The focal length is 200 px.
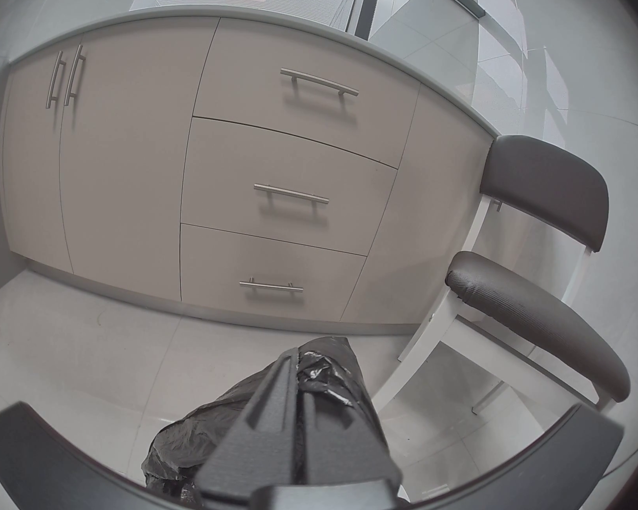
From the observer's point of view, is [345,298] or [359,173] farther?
[345,298]

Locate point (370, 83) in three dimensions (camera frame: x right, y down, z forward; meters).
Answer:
(0.116, -0.350, 0.334)

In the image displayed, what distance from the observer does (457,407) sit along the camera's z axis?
0.51m

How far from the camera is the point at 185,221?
1.230ft

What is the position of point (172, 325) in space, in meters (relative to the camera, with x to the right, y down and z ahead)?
(-0.432, 0.216, 0.495)

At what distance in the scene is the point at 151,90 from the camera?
0.24m

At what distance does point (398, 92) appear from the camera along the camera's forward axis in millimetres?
353

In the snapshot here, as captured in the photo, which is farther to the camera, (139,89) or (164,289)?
(164,289)

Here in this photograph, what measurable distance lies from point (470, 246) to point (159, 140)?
77.6cm

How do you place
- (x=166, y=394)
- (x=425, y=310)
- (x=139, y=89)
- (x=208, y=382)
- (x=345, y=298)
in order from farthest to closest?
1. (x=425, y=310)
2. (x=345, y=298)
3. (x=208, y=382)
4. (x=166, y=394)
5. (x=139, y=89)

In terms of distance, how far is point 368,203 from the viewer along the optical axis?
1.489 feet

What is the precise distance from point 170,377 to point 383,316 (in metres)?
0.63

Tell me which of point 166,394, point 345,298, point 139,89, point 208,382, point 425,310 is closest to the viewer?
point 139,89

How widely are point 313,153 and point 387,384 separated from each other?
444 mm

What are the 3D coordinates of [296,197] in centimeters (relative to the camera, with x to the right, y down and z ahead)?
(-4.3, -11.3, 38.7)

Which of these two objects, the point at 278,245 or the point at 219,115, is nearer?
the point at 219,115

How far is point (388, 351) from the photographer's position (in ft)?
2.30

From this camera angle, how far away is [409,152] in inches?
16.50

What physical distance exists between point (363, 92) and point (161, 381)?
30.66 inches

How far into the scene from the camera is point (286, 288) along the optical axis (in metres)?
0.48

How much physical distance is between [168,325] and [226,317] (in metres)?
0.18

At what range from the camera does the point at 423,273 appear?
1.953ft

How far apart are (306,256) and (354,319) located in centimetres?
27.7
